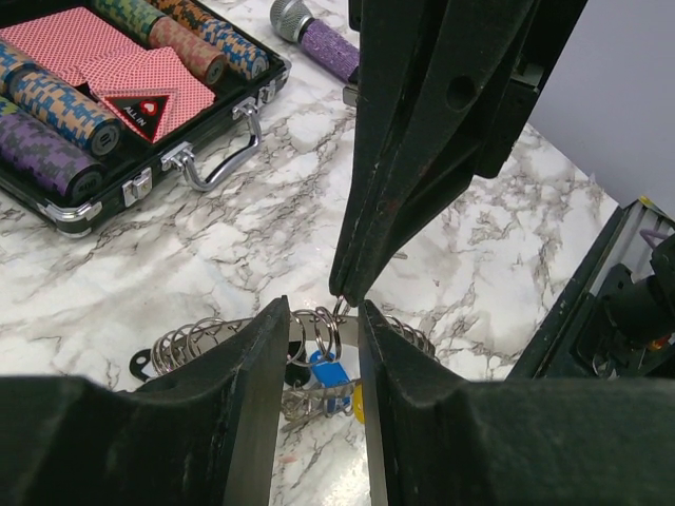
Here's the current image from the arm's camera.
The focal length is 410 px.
1. Where along the depth axis is the point at (208, 371), counting from the camera? (in centimetres) Leave out the unit.
8.4
2. What's the range from the camera to the point at (242, 164)? (in centimetres) Leave out the unit.
40.3
3. How far is the point at (208, 371) to the point at (651, 370)? (in centimetres) Leave out the unit.
54.9
4. Find the distance between the point at (113, 21) and the point at (71, 470). (in centimetres) Leave out the unit.
49.0
